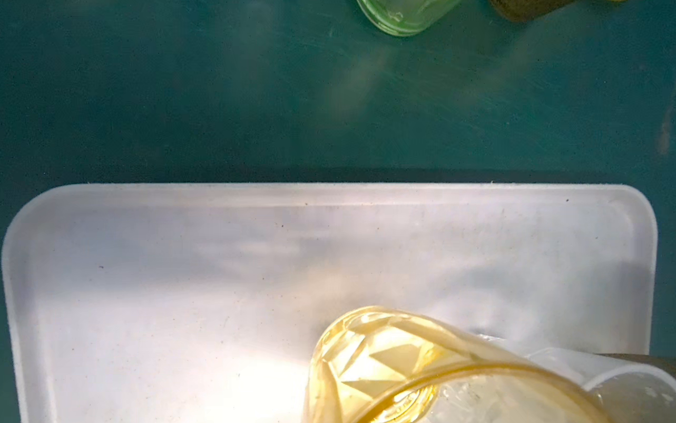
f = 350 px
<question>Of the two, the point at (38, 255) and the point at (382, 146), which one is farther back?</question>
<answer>The point at (382, 146).</answer>
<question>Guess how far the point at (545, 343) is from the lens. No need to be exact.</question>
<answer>About 24 centimeters.</answer>
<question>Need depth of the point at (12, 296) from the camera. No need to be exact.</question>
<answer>About 14 centimeters.</answer>
